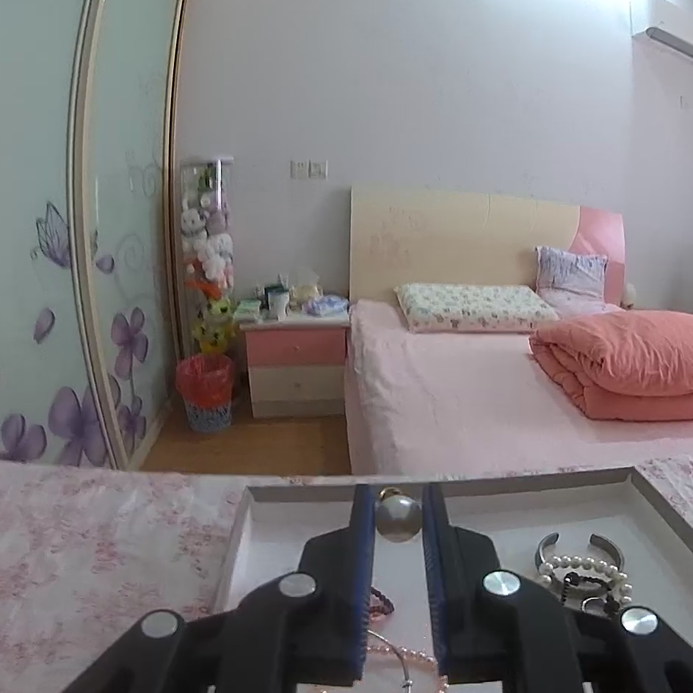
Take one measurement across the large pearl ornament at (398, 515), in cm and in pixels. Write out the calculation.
Physical size ≈ 1.5 cm
Edge pixels: (398, 490), (398, 542)
Apparent size = 542 − 490 = 52 px
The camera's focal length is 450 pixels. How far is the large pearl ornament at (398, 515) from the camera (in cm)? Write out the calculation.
Distance from the camera = focal length × physical size / apparent size = 450 × 1.5 / 52 = 13.0 cm
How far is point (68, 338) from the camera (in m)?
1.111
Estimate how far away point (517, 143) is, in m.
2.009
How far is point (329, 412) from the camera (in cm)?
202.9
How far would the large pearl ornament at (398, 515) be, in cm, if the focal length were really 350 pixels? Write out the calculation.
Distance from the camera = focal length × physical size / apparent size = 350 × 1.5 / 52 = 10.1 cm
